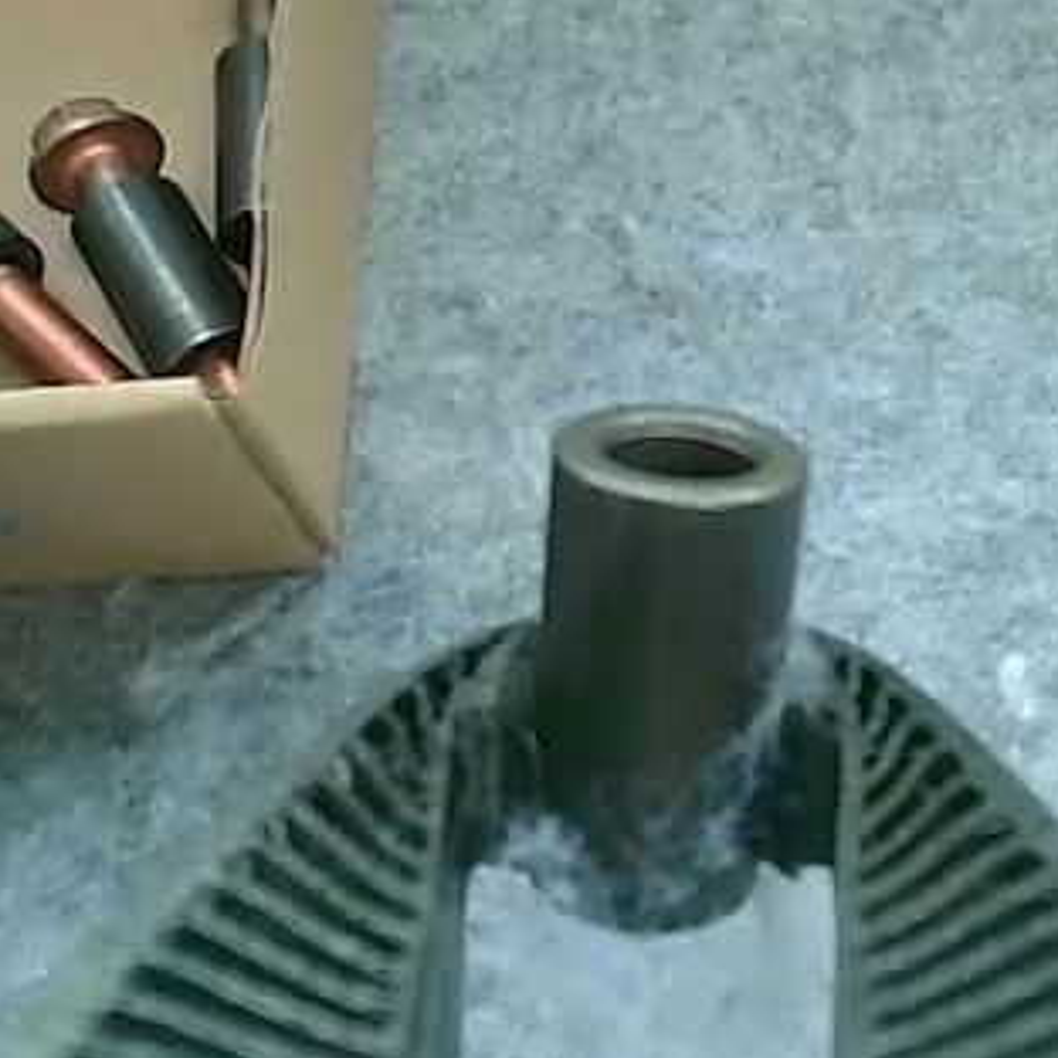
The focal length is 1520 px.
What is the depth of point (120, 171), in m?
0.234
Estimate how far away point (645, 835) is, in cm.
11.3
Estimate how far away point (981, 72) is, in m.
0.257
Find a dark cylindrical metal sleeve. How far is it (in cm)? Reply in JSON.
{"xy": [174, 296], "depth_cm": 22.2}
